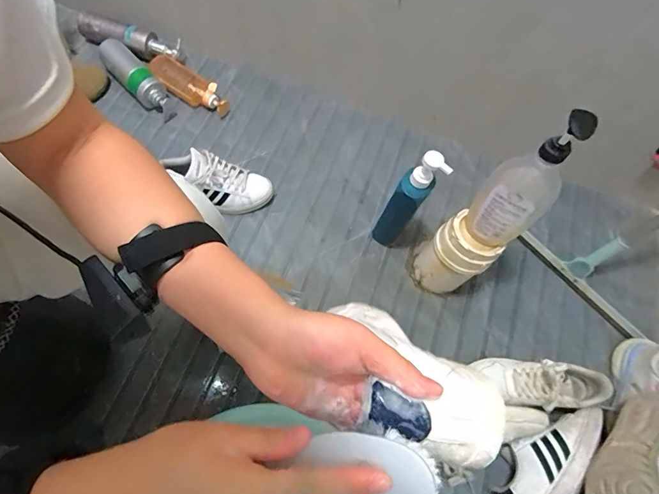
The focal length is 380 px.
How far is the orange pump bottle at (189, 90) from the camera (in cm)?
100.5
